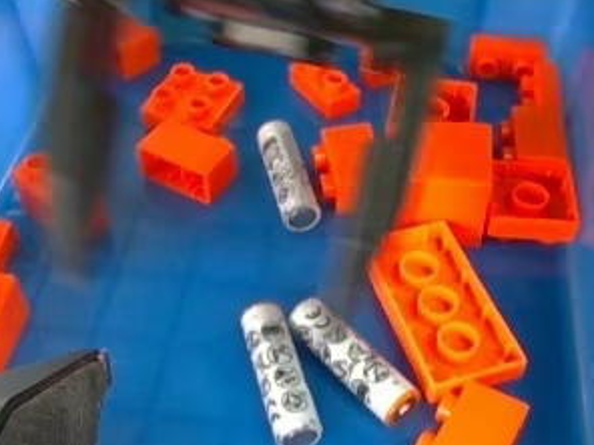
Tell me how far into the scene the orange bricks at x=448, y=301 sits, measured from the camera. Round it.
About 0.23 metres

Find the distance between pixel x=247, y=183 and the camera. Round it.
About 0.28 metres

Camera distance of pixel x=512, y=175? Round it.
About 0.27 metres

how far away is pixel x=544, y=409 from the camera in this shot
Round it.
About 0.21 metres

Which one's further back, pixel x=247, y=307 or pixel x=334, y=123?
Pixel x=334, y=123

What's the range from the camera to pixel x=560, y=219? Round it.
About 0.26 metres

